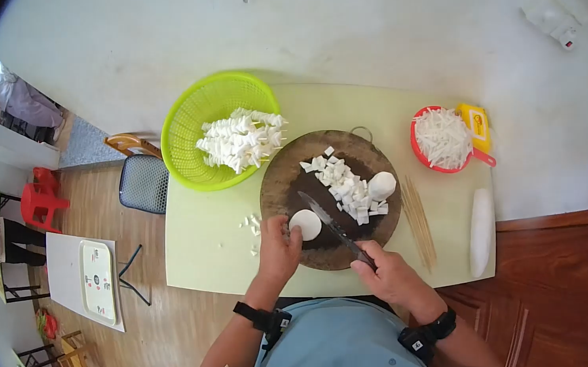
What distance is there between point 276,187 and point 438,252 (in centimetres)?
45.8

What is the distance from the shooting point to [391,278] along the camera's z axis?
0.316 metres

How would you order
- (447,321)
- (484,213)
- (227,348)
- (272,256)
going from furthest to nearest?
(484,213) > (272,256) > (227,348) > (447,321)

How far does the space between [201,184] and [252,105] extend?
25.6 cm

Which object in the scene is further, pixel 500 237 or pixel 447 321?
pixel 500 237

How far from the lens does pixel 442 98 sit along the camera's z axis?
23.82 inches

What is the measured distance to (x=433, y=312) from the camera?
28.0 centimetres

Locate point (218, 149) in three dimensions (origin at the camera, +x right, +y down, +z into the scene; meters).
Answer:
(-0.174, -0.077, 0.537)

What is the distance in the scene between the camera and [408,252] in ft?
1.852

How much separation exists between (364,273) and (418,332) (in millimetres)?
132

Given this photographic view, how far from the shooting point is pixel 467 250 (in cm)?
52.3

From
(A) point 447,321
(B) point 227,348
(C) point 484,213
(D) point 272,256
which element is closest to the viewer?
(A) point 447,321

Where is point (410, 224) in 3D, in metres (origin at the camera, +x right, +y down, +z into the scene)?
(0.299, 0.104, 0.571)

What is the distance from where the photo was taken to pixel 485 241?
481 mm

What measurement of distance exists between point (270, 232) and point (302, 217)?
0.072 m

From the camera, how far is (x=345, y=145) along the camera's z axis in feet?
1.911

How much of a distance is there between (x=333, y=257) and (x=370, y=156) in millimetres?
260

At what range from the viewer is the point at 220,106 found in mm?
648

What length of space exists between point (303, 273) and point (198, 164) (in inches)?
15.84

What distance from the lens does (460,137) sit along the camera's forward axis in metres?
0.471

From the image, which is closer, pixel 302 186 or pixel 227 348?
pixel 227 348

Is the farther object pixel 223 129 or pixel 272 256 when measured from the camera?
pixel 223 129

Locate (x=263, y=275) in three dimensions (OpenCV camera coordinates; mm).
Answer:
(-56, 158, 401)
